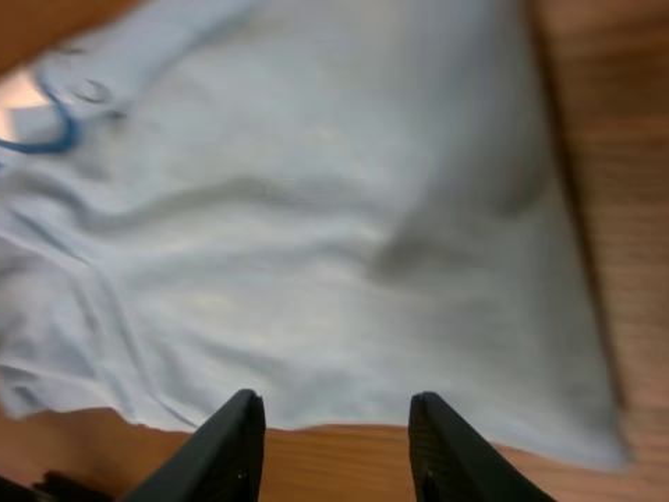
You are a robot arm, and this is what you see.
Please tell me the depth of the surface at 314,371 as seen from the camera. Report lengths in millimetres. I'd estimate 213mm.
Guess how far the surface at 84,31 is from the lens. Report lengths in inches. Roughly 7.5in.
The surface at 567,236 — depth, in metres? Estimated at 0.142m.
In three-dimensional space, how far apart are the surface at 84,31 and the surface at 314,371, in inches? Somewhere around 7.1in.
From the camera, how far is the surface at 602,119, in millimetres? Looks like 124mm.
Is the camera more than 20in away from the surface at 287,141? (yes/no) No.
